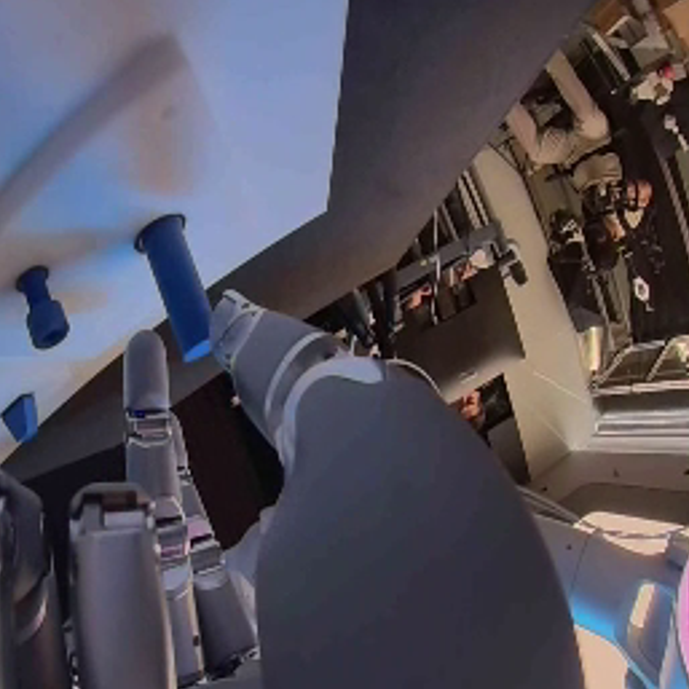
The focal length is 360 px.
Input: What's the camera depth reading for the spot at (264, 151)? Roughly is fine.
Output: 14 cm
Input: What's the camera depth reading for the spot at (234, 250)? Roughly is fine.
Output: 21 cm
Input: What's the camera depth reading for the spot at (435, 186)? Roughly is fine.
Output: 34 cm
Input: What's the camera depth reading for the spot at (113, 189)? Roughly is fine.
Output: 9 cm
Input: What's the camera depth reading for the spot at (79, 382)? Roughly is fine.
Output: 20 cm
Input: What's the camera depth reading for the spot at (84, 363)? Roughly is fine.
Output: 18 cm
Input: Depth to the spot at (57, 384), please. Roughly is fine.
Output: 17 cm
